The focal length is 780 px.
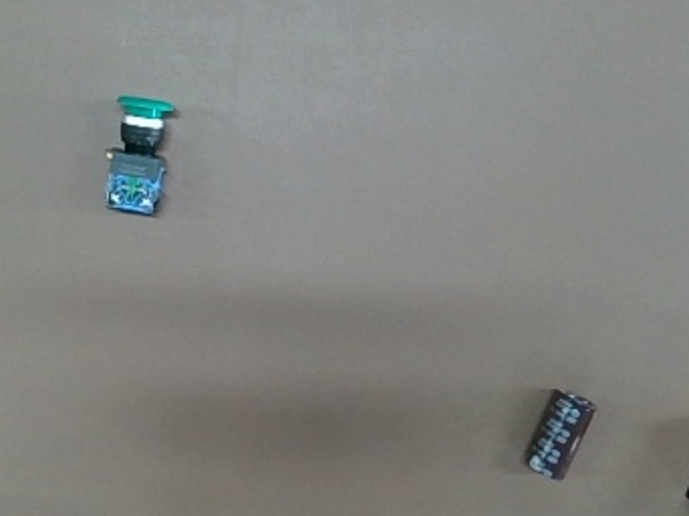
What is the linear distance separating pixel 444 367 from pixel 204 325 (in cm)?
18.3

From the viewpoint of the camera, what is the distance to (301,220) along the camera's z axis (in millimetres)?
570

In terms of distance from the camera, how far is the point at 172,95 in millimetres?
552

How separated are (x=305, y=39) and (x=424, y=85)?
9.0 centimetres

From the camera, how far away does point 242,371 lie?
1.907 feet

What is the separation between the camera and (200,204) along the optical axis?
1.848 feet

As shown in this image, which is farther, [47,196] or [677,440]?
[677,440]

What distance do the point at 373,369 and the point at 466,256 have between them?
0.108 meters

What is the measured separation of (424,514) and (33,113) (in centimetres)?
42.1

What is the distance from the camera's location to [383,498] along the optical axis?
1.978 feet

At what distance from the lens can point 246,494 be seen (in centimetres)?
59.4

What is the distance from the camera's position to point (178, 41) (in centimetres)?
54.7

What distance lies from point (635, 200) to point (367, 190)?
0.196m

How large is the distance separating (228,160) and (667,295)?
0.340 m

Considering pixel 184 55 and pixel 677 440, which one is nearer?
pixel 184 55

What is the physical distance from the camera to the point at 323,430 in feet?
1.942

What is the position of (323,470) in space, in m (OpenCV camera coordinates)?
(-0.017, 0.164, 0.596)

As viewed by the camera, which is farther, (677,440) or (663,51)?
(677,440)

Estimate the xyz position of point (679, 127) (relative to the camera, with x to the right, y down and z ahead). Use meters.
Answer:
(0.240, -0.093, 0.581)

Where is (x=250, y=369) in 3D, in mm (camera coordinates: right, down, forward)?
(-71, 84, 582)

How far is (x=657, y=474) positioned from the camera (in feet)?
2.021
